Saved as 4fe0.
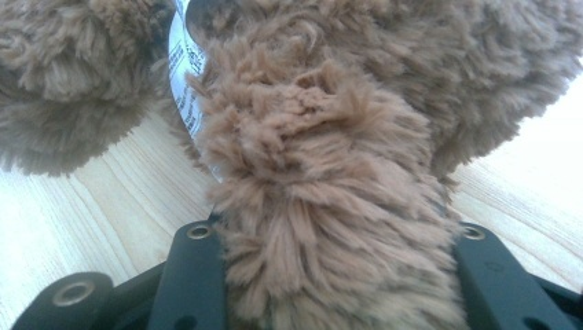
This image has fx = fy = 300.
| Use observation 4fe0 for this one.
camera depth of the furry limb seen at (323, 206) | 6.5 cm |
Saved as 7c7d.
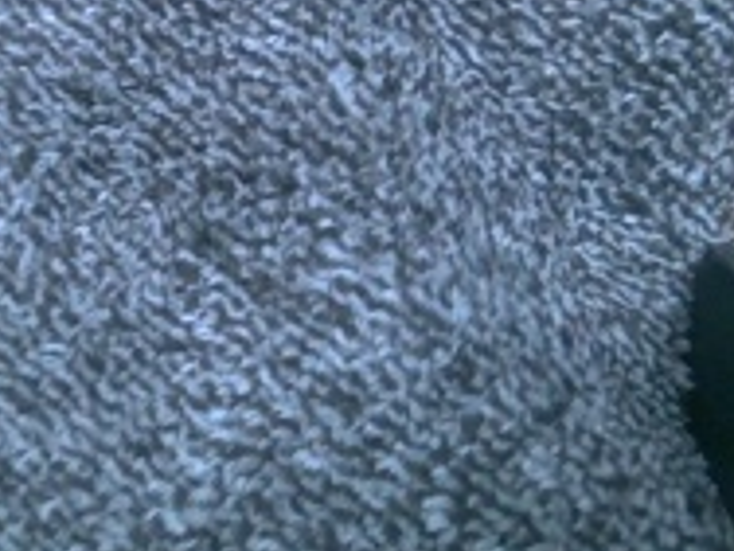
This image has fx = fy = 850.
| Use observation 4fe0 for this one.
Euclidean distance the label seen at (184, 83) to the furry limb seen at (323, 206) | 5.2 cm |
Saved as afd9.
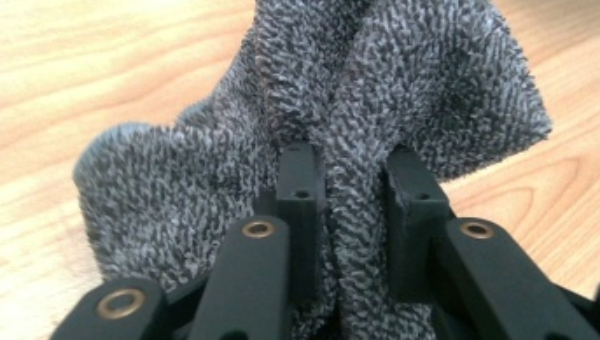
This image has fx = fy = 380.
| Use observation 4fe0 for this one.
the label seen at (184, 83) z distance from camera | 8.3 cm |
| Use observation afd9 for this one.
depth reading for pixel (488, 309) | 5.5 cm |
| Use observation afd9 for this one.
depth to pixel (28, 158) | 13.3 cm |
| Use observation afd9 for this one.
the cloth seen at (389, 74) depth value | 9.1 cm |
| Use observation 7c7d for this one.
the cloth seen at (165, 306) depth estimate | 8.5 cm |
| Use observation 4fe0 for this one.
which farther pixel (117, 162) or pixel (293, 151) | pixel (117, 162) |
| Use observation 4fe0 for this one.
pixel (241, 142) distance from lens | 7.0 cm |
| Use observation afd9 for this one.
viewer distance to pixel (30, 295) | 11.4 cm |
